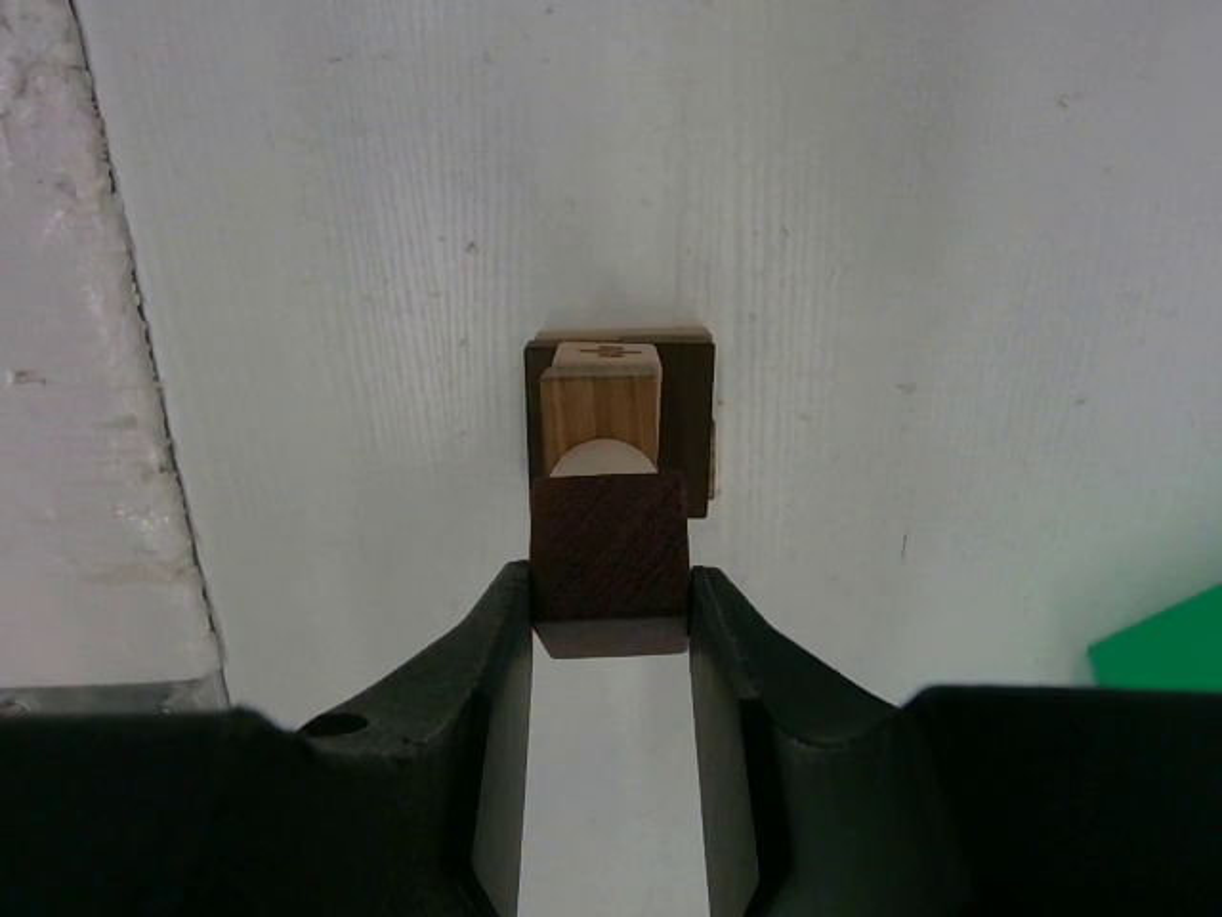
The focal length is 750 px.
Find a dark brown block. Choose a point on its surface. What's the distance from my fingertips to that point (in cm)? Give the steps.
Where the fingertips would meet: pixel (619, 560), depth ≈ 14.9 cm
Dark brown block: pixel (608, 533), depth ≈ 14.2 cm
Forward = object depth − fingertip depth = 14.2 − 14.9 = -0.7 cm
Right of the fingertips ≈ -0.2 cm
Down from the fingertips ≈ -0.6 cm
Total distance = √(forward² + right² + down²) = √((-0.7)² + (-0.2)² + (-0.6)²) = 0.9 cm
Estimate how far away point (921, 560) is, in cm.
29.2
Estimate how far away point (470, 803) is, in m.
0.080
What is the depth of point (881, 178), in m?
0.245
